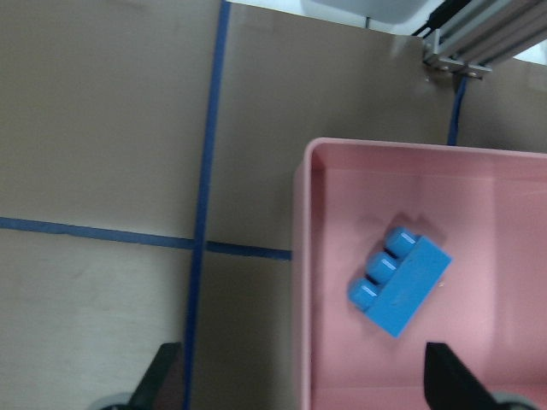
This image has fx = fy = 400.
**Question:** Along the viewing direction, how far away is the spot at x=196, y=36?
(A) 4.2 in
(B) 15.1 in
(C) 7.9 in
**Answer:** B

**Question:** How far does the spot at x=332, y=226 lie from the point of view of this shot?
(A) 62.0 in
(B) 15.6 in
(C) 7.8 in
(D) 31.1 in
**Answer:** B

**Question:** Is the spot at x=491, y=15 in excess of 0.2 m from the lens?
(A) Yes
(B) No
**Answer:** A

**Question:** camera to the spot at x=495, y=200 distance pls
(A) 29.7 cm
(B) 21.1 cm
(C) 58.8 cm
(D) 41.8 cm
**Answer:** D

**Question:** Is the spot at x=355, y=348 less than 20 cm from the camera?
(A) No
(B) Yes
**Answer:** A

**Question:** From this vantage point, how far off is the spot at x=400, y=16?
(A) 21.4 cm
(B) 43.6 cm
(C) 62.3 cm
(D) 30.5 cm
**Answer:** B

